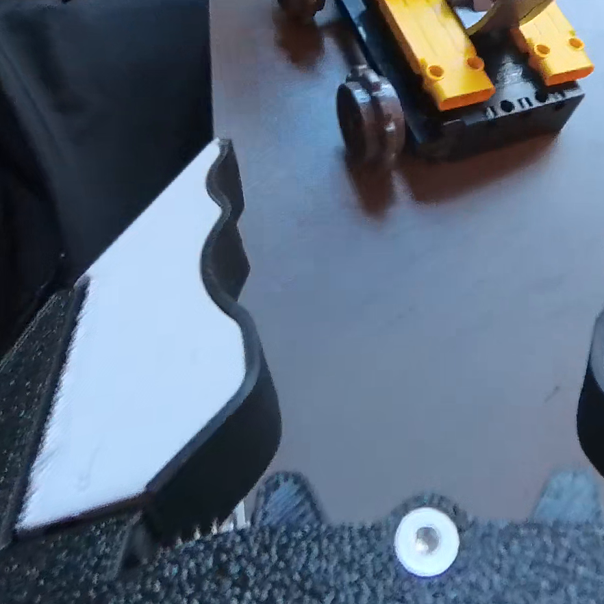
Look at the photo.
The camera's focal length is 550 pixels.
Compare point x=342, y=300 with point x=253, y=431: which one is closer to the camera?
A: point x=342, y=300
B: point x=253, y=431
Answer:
B
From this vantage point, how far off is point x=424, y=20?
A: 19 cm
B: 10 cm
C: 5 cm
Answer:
A
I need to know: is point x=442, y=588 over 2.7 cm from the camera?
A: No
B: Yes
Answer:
B
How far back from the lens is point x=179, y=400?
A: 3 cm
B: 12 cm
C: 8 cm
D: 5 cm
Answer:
C
